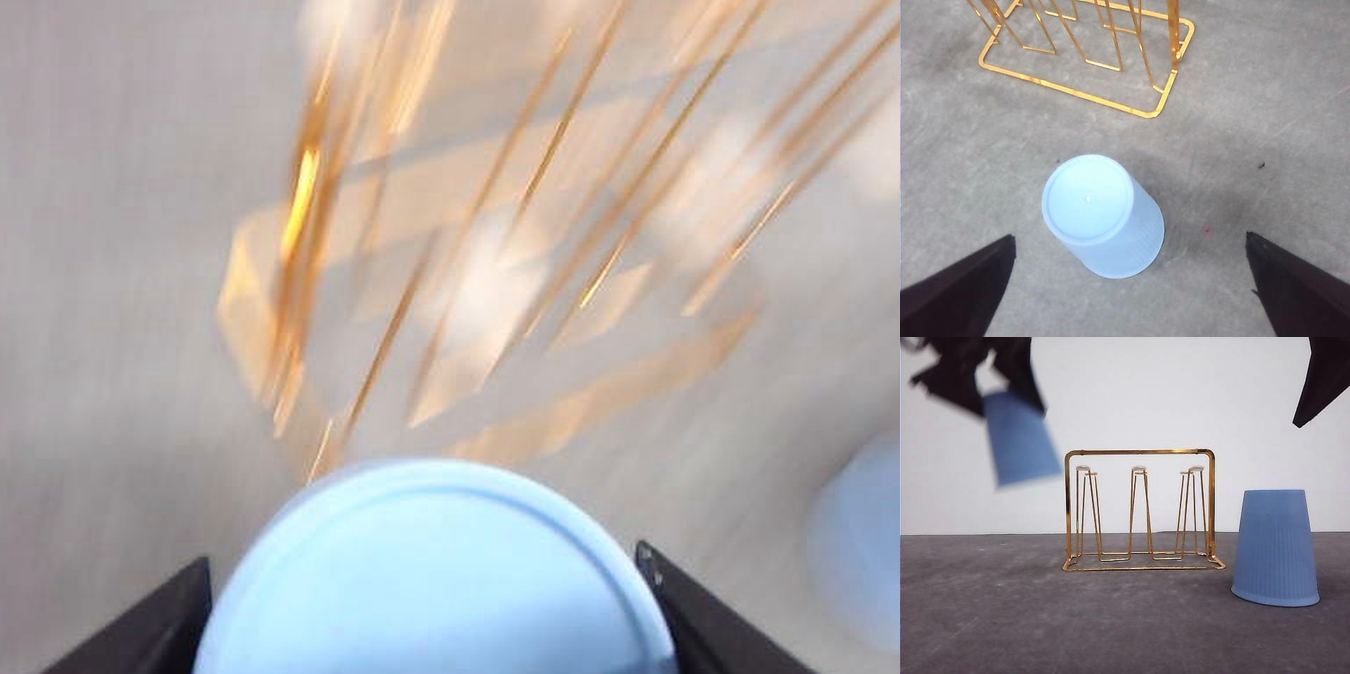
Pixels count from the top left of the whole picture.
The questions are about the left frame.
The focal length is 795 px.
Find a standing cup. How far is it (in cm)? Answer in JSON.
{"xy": [887, 536], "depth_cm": 36.3}
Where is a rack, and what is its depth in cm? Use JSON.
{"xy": [506, 266], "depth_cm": 42.0}
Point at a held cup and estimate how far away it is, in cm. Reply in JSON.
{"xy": [436, 645], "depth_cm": 9.5}
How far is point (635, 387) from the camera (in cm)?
40.5
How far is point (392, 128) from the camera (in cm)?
44.5
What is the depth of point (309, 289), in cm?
38.9
